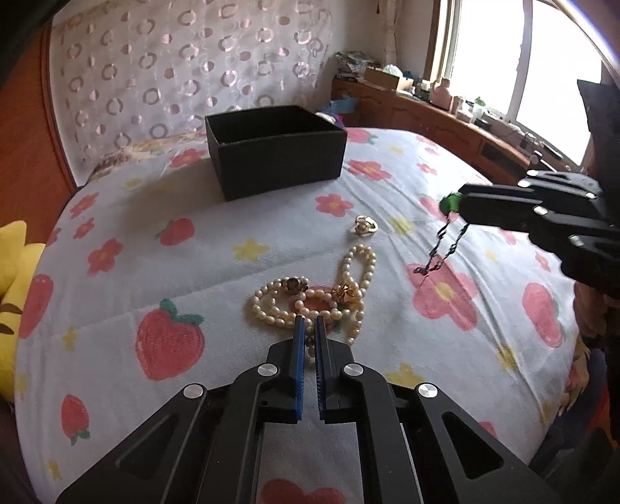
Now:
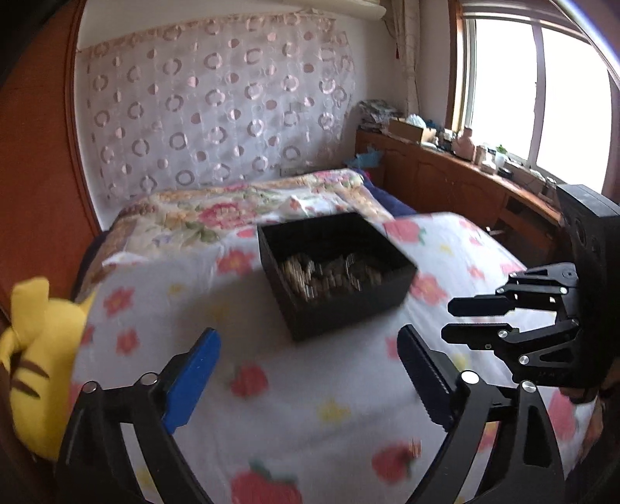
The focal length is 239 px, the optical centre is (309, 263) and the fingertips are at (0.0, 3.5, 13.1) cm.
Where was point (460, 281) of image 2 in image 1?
[407, 170]
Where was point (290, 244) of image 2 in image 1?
[235, 133]
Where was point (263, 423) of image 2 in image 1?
[181, 263]
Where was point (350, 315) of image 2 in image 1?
[277, 172]
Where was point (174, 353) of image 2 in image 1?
[118, 225]
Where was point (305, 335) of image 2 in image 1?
[235, 194]
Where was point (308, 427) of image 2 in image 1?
[222, 262]
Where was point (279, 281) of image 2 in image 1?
[217, 149]
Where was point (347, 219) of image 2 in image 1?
[292, 112]
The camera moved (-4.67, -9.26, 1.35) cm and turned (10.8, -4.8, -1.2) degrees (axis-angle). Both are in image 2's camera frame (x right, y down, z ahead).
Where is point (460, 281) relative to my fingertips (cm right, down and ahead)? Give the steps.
In image 1: (407, 170)
Lens distortion: too large to triangulate
Estimated depth ≈ 28.1 cm
Right of the camera ≈ 20.6 cm
Down from the camera ≈ 2.4 cm
Offset = (right, down, depth) − fingertips = (20.6, 2.4, 28.1) − (0.0, 3.5, 13.1) = (20.6, -1.1, 15.0) cm
Between the fingers? no
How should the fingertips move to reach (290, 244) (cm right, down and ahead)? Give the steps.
In image 1: (235, 133)
Lens distortion: too large to triangulate
Estimated depth ≈ 28.3 cm
Right of the camera ≈ -2.4 cm
Down from the camera ≈ -2.3 cm
Offset = (right, down, depth) − fingertips = (-2.4, -2.3, 28.3) − (0.0, 3.5, 13.1) = (-2.4, -5.8, 15.2) cm
Between the fingers? no
